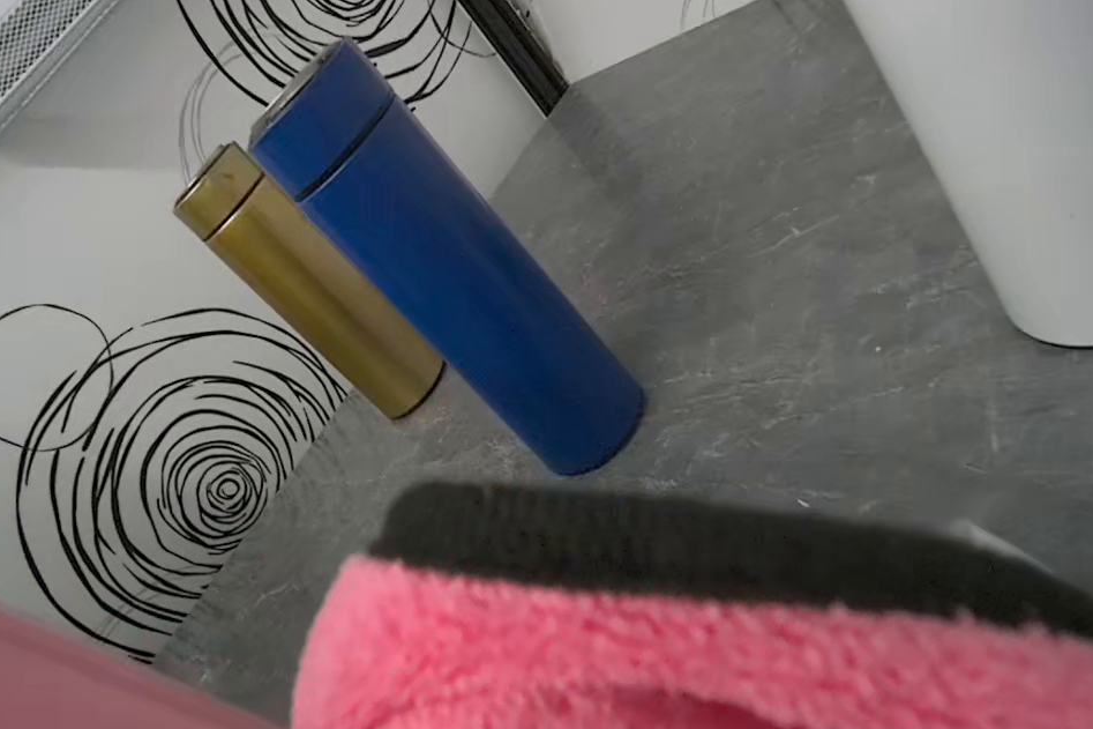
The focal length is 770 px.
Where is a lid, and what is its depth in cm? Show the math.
Position in the image: (320, 119)
Endpoints: (266, 170), (372, 64)
Apparent size = sqrt((372 - 266)^2 + (170 - 64)^2) = 150 px
Physical size ≈ 5.9 cm
Distance = focal length * physical size / apparent size = 770 * 5.9 / 150 = 30.3 cm
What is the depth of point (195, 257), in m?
0.73
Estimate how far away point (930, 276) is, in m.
0.32
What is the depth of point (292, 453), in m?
0.78
